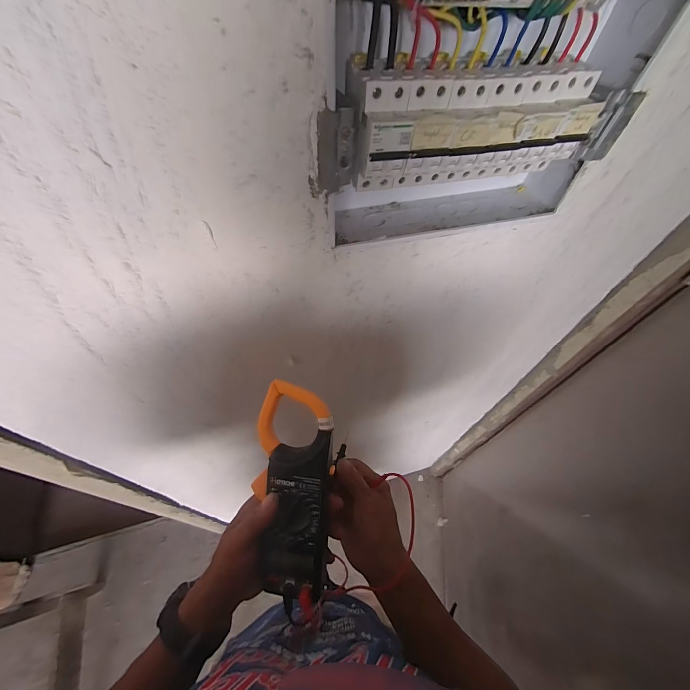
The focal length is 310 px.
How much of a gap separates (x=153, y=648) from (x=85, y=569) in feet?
5.375

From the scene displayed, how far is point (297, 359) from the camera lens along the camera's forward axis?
1.505 feet

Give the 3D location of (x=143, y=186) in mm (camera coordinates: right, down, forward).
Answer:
(-147, -115, 226)

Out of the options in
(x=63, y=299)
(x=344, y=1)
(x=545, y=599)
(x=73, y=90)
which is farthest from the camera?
(x=545, y=599)

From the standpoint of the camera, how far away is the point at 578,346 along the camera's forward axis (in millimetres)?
669

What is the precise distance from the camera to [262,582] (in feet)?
1.098

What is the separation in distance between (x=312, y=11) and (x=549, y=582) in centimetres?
104.2

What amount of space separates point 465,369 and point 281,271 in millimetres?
508

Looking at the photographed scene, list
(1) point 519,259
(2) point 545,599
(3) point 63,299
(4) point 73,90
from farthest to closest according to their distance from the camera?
(2) point 545,599, (1) point 519,259, (3) point 63,299, (4) point 73,90

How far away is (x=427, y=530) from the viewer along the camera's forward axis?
1.280 meters

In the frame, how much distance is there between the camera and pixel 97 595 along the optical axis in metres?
1.250

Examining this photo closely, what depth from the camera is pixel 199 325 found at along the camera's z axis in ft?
1.163

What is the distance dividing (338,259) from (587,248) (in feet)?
1.240

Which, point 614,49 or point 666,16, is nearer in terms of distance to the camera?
point 666,16

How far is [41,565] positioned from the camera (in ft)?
4.298

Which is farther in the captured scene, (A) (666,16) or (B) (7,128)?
(A) (666,16)

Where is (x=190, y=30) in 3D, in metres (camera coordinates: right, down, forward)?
(-0.086, -0.175, 0.173)

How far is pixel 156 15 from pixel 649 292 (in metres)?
0.715

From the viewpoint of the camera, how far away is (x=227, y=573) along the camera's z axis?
315 mm

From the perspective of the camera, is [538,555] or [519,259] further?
[538,555]

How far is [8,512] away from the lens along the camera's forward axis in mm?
1190

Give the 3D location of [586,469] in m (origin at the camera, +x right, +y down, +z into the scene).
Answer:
(0.543, 0.279, 0.698)

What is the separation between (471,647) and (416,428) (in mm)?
615
